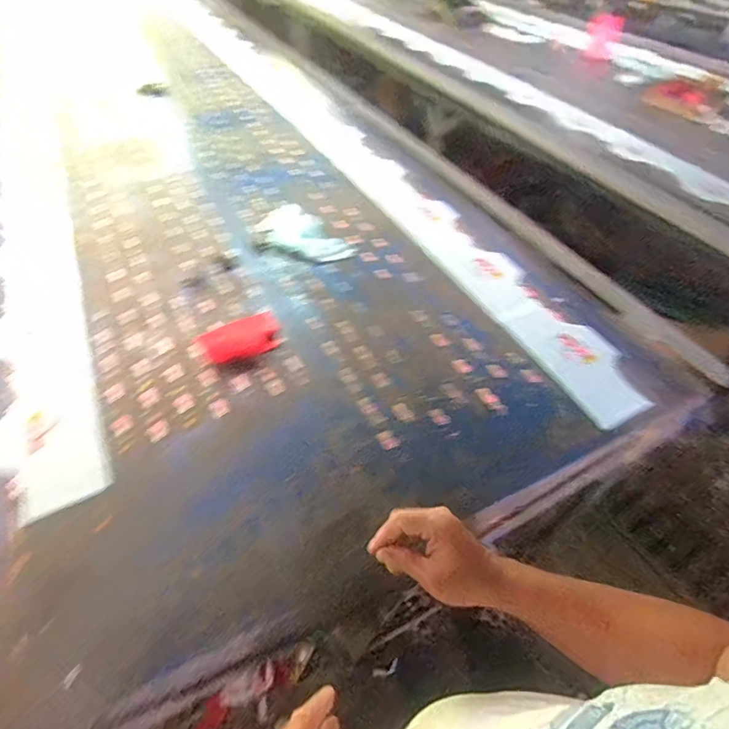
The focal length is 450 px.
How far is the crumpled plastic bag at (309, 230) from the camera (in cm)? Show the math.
Opposite edges: (255, 225), (355, 253)
Real span ≈ 24.7 cm
Span in pixels = √((355 − 255)² + (253 − 225)²) = 104 px
Depth = focal length × real span ÷ span in pixels = 450 × 24.7 ÷ 104 = 106.9 cm
